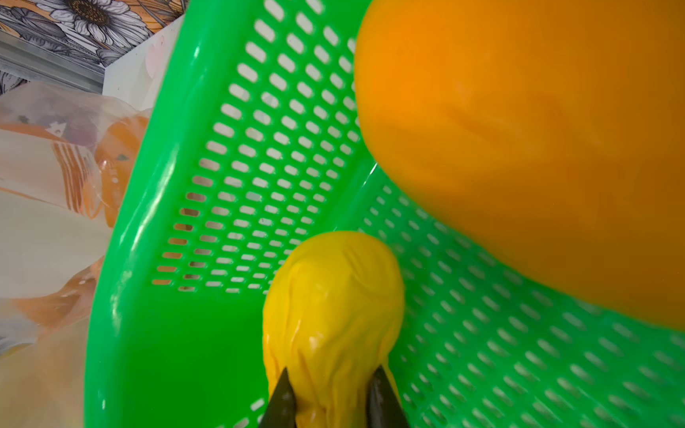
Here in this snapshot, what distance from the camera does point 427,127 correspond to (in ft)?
0.219

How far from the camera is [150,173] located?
0.334 ft

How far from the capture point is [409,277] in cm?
13.3

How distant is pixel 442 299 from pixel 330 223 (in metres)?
0.069

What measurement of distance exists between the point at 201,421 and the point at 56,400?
0.276 meters

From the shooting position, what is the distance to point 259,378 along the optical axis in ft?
0.485

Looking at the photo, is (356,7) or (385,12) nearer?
(385,12)

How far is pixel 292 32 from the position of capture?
3.95 inches

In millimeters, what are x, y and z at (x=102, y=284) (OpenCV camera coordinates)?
(-106, 29, 111)

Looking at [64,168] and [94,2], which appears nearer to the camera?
[64,168]

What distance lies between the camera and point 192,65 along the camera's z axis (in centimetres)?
9.3

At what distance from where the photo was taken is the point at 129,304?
11.3 centimetres

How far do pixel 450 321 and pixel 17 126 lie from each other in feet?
0.857

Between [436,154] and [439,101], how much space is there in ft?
0.038

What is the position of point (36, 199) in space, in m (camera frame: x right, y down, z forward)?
(-0.163, -0.007, 0.134)

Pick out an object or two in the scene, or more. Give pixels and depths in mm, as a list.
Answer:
- yellow mango (334,305): 78 mm
- larger orange fruit (534,141): 54 mm
- green basket (156,346): 121 mm

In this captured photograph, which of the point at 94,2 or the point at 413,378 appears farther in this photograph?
the point at 94,2

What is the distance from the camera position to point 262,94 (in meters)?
0.106
